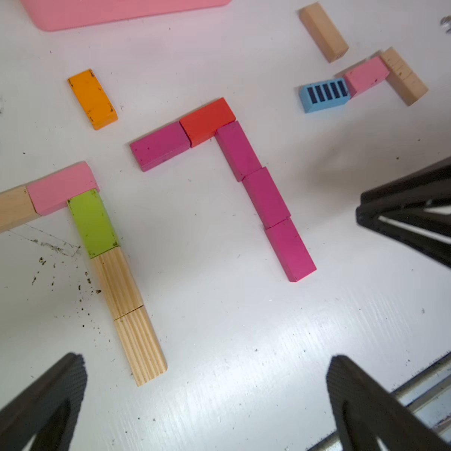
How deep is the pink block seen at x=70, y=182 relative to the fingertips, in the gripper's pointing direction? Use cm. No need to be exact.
18 cm

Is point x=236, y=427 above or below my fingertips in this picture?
below

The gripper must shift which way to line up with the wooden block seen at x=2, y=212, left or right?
left

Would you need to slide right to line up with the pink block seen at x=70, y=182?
no

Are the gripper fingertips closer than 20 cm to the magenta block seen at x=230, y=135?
no

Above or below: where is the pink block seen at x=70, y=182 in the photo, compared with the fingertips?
above

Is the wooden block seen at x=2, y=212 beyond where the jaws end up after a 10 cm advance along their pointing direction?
yes

